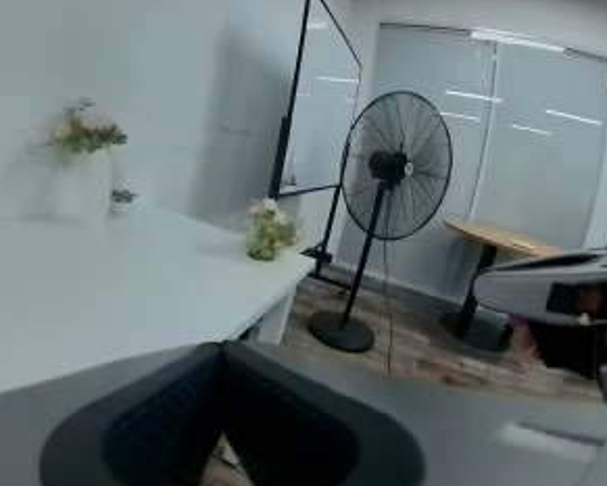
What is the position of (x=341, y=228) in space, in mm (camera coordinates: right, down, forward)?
(384, -145, 3272)

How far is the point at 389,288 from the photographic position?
3023 millimetres

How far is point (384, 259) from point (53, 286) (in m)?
2.852

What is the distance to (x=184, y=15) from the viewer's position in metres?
0.846

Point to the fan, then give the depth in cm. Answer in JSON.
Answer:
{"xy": [397, 165], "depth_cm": 170.3}

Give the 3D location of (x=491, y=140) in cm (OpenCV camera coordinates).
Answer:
(174.8, -86.3, 270.8)

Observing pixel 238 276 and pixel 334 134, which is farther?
pixel 334 134

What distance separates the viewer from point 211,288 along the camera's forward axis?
0.565 m

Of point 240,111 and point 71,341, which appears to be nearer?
point 71,341

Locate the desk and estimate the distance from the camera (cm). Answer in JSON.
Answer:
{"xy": [23, 299], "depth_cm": 34.4}

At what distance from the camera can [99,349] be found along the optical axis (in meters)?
0.331

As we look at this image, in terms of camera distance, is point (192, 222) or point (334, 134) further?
point (334, 134)

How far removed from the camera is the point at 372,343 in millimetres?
1986

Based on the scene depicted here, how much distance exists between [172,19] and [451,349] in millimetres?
2472

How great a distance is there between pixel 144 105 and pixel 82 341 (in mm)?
779

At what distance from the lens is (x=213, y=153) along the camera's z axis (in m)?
1.263

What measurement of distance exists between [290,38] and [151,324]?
1.821m

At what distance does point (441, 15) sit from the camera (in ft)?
8.437

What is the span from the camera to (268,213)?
737mm
